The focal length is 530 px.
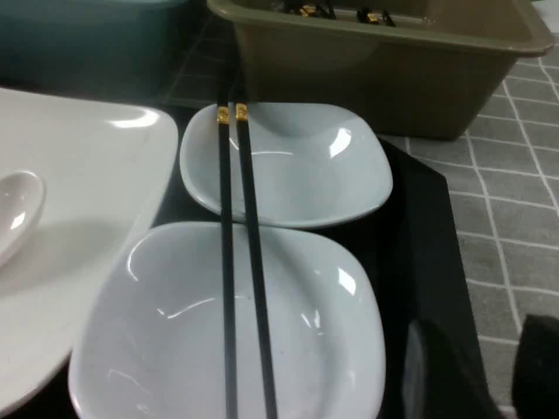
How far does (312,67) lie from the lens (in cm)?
35.6

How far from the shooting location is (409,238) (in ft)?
0.90

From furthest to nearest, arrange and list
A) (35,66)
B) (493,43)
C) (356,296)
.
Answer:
(35,66) → (493,43) → (356,296)

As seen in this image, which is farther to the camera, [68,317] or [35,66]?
[35,66]

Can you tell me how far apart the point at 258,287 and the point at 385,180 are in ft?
0.34

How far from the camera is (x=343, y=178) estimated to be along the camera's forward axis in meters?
0.33

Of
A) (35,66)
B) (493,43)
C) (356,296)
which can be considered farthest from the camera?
(35,66)

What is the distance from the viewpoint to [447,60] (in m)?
0.34

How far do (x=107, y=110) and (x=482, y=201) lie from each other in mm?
256

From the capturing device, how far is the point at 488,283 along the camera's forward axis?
29.0cm

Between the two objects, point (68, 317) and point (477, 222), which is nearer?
point (68, 317)

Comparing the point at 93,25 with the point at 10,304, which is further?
the point at 93,25

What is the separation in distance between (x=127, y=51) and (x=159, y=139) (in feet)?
0.27

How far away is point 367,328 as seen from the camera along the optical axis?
0.744 feet

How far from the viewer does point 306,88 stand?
0.37 metres

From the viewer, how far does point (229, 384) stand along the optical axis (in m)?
0.22

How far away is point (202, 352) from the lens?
24.0cm

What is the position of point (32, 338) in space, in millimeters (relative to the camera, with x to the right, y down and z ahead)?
(-110, 58, 238)

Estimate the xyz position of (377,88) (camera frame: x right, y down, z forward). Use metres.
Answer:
(0.067, -0.083, 0.365)

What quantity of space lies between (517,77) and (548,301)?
0.907 ft

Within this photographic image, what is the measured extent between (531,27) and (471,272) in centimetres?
17.1

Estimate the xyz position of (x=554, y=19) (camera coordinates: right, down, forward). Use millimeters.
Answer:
(311, -215, 600)

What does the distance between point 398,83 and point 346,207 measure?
0.11m
